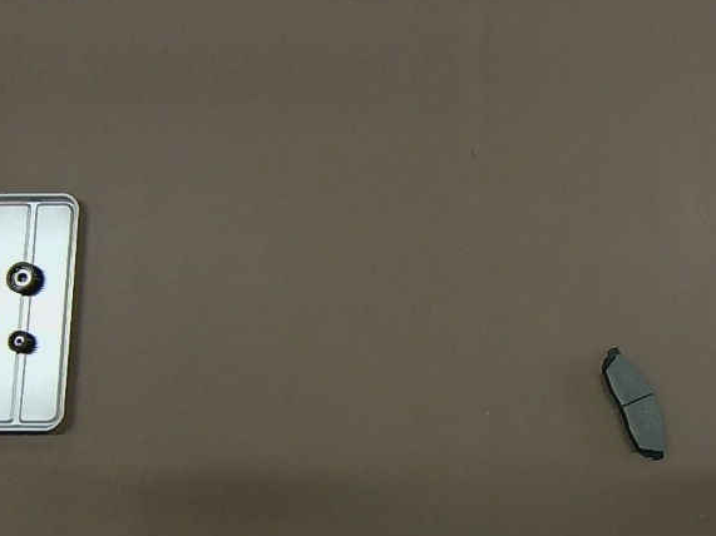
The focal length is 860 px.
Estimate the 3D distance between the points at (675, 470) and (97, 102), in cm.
70.9
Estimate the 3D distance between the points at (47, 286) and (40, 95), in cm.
20.6
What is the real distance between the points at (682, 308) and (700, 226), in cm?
8.9
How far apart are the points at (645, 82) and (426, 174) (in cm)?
25.6
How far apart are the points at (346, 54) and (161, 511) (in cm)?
51.1
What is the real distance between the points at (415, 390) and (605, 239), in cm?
25.0
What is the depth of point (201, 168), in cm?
89.5
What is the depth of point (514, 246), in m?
0.892
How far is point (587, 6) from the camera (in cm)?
92.6
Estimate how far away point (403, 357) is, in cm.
87.2
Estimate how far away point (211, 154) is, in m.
0.898
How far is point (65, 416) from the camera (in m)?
0.854
